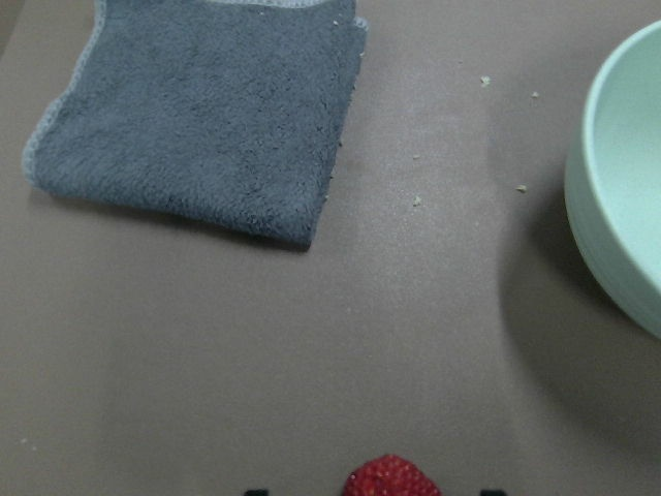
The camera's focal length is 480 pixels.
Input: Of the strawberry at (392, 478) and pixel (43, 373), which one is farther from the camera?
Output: pixel (43, 373)
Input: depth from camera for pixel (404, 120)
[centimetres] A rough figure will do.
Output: ~22 centimetres
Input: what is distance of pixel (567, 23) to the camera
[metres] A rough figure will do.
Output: ~0.24 metres
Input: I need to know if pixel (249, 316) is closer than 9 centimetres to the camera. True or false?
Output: false
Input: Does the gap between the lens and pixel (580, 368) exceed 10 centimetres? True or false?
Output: true
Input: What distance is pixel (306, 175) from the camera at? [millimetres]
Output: ~197 millimetres
